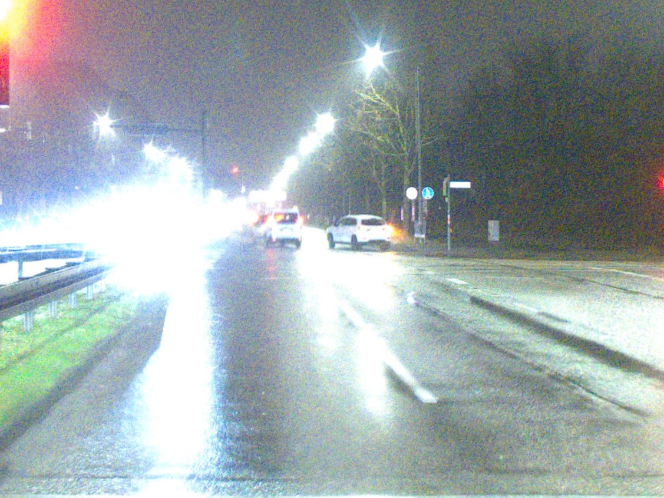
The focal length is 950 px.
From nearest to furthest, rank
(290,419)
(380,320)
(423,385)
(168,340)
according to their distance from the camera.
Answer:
(290,419) < (423,385) < (168,340) < (380,320)

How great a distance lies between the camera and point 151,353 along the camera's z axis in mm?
10882

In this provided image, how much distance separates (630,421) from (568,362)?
309 centimetres

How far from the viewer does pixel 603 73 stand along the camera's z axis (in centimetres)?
5552

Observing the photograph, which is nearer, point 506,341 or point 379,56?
point 506,341

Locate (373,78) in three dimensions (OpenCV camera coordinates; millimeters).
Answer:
(2548, -10063, 58847)

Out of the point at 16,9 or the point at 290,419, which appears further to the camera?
the point at 16,9

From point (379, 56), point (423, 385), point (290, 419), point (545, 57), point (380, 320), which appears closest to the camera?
point (290, 419)

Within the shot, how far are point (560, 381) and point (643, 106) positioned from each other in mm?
48012

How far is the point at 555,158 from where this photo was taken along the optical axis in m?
65.1

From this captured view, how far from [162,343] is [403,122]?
1869 inches

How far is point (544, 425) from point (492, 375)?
2403 millimetres

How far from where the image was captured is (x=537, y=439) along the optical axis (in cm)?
713

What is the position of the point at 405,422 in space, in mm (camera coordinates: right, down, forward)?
(559, 1269, 7372)

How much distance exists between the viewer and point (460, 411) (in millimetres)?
7940

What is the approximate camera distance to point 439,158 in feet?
174

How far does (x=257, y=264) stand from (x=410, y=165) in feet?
47.3

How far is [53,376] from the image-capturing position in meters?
8.19

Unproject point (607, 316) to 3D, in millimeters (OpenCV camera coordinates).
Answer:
(4310, 1000, 15152)

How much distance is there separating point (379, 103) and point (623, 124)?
1427cm

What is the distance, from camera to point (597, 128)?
177 feet

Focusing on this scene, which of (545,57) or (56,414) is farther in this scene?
(545,57)

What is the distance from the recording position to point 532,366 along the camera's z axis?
1034 centimetres
